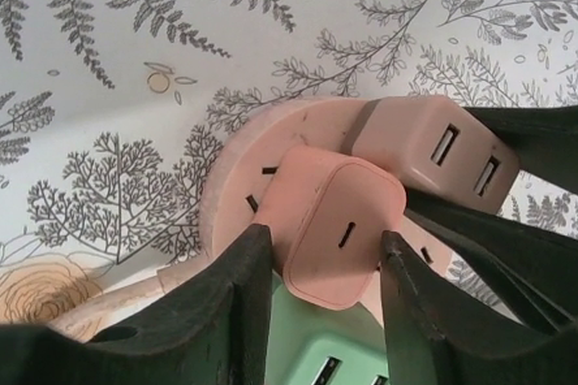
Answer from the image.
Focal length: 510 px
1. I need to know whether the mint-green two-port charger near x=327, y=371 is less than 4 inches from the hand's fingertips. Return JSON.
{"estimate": true}
